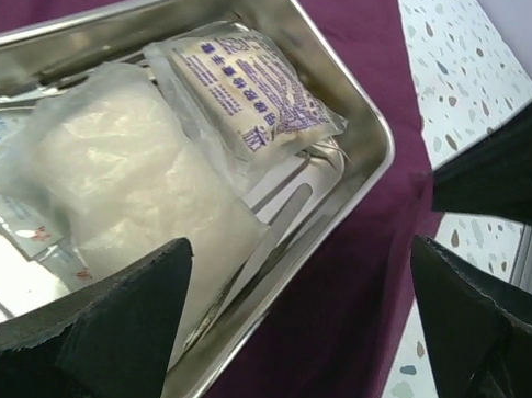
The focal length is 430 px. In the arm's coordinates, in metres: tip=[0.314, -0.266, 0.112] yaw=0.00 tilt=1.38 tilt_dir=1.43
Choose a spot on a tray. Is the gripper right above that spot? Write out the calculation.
Tray: pixel (34, 61)
Spot straight below the gripper: (213, 284)
Gap right in the picture ≈ -0.098 m
Gap up in the picture ≈ 0.084 m
Picture right, in the arm's axes = (cos(yaw), sin(yaw)) = (cos(0.00), sin(0.00)) = (1.000, 0.000)
Picture up, in the arm's axes = (-sin(yaw), cos(yaw)) = (0.000, 1.000)
Move = gap right · picture right + gap up · picture up = -0.098 · (1.000, 0.000) + 0.084 · (0.000, 1.000) = (-0.098, 0.084) m
Target = tip + move = (0.314, -0.266) + (-0.098, 0.084) = (0.216, -0.182) m
Length of the move = √((-0.098)² + 0.084²) = 0.129 m
Lined up (within 0.02 m)? 0.129 ≥ 0.02, so no
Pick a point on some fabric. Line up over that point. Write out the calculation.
Fabric: pixel (312, 371)
Spot straight below the gripper: (213, 284)
Gap right in the picture ≈ 0.076 m
Gap up in the picture ≈ -0.034 m
Picture right, in the arm's axes = (cos(yaw), sin(yaw)) = (cos(0.00), sin(0.00)) = (1.000, 0.000)
Picture up, in the arm's axes = (-sin(yaw), cos(yaw)) = (0.000, 1.000)
Move = gap right · picture right + gap up · picture up = 0.076 · (1.000, 0.000) + (-0.034) · (0.000, 1.000) = (0.076, -0.034) m
Target = tip + move = (0.314, -0.266) + (0.076, -0.034) = (0.390, -0.300) m
Length of the move = √(0.076² + (-0.034)²) = 0.083 m
Already lined up (within 0.02 m)? 0.083 ≥ 0.02, so no
